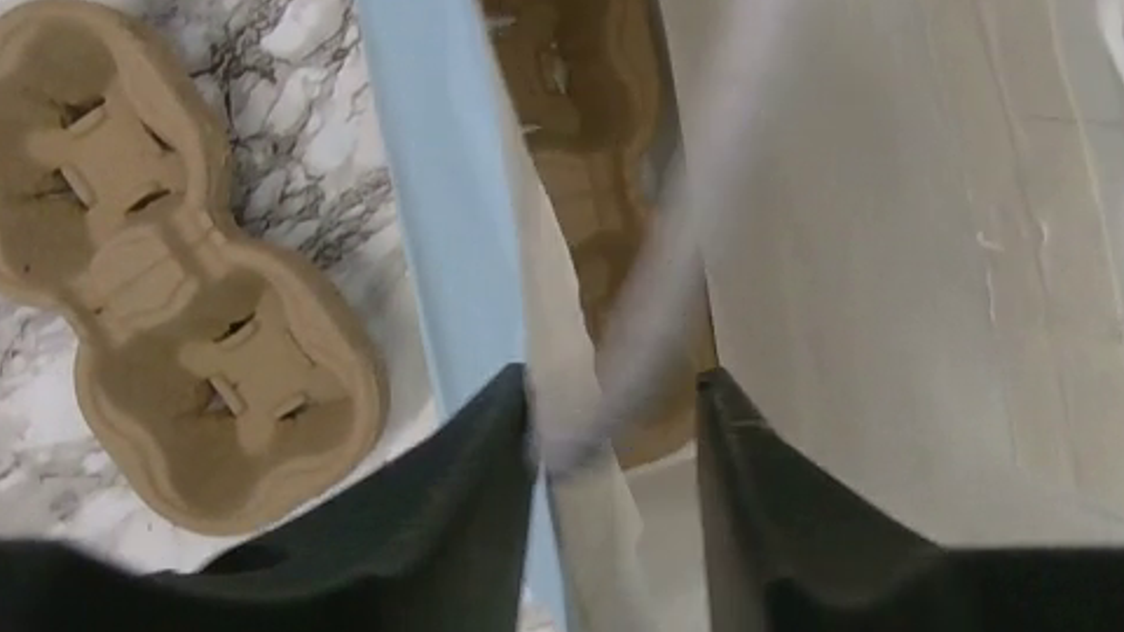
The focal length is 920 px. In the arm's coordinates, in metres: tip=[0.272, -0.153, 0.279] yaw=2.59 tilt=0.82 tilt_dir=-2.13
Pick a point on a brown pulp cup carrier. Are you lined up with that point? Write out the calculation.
Brown pulp cup carrier: pixel (64, 141)
Where the gripper would land if it went straight down: (633, 286)
Offset right in the picture ~ -0.238 m
Offset up in the picture ~ 0.061 m
Picture right, in the arm's axes = (cos(yaw), sin(yaw)) = (cos(2.59), sin(2.59)) = (-0.852, 0.524)
Picture up, in the arm's axes = (-sin(yaw), cos(yaw)) = (-0.524, -0.852)
Move = offset right * picture right + offset up * picture up = -0.238 * (-0.852, 0.524) + 0.061 * (-0.524, -0.852) = (0.171, -0.177) m
New position = tip + move = (0.272, -0.153) + (0.171, -0.177) = (0.443, -0.330) m
Distance to move = sqrt(0.171**2 + (-0.177)**2) = 0.246 m
Lined up (within 0.02 m)? 0.246 >= 0.02, so no
